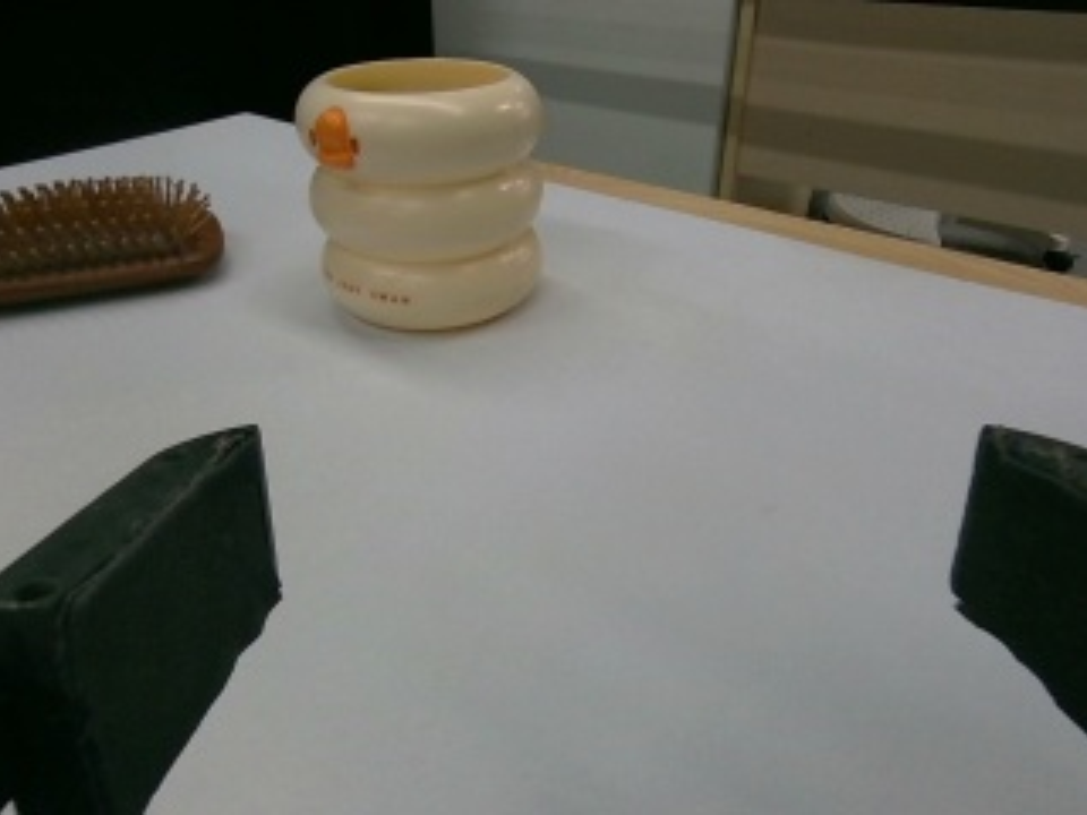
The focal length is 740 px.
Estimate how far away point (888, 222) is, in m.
1.79
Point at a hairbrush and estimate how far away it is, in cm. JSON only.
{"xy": [66, 239], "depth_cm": 35.5}
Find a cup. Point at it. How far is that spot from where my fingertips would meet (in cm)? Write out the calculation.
Where the fingertips would meet: at (603, 449), depth ≈ 11.2 cm
Cup: at (422, 188), depth ≈ 29.1 cm
Forward = object depth - fingertip depth = 29.1 - 11.2 = 17.9 cm
Right of the fingertips ≈ -5.7 cm
Down from the fingertips ≈ -9.3 cm
Total distance = √(forward² + right² + down²) = √(17.9² + (-5.7)² + (-9.3)²) = 21.0 cm
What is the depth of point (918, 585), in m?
0.20
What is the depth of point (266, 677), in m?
0.18
